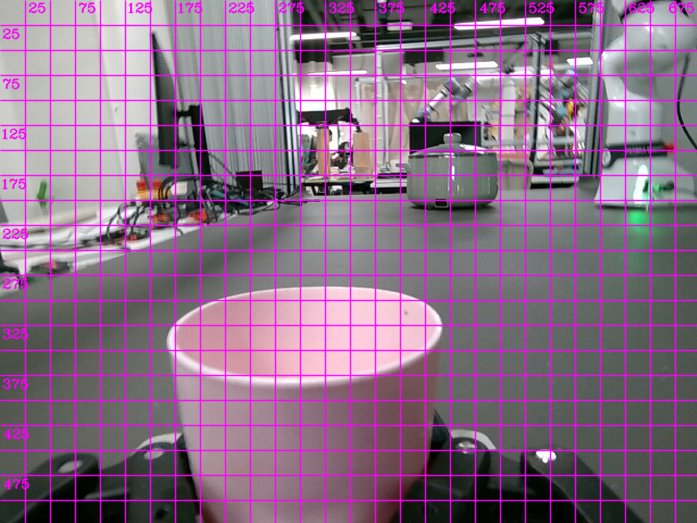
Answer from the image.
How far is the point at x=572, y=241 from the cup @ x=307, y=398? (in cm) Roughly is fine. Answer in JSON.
{"estimate_cm": 65}
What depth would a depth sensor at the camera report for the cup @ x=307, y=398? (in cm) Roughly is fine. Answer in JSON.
{"estimate_cm": 8}
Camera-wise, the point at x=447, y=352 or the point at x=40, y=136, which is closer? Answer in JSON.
{"estimate": "point at x=447, y=352"}
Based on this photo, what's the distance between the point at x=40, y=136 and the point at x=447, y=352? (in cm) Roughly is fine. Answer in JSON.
{"estimate_cm": 301}
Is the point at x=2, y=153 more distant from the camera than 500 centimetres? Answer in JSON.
{"estimate": false}
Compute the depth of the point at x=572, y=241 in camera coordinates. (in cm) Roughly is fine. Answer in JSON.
{"estimate_cm": 63}
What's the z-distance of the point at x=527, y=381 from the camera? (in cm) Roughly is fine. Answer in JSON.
{"estimate_cm": 24}
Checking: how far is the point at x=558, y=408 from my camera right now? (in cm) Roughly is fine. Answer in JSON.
{"estimate_cm": 21}
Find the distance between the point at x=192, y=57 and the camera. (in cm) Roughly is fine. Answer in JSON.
{"estimate_cm": 278}
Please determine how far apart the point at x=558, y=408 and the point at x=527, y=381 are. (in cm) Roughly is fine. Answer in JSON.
{"estimate_cm": 3}
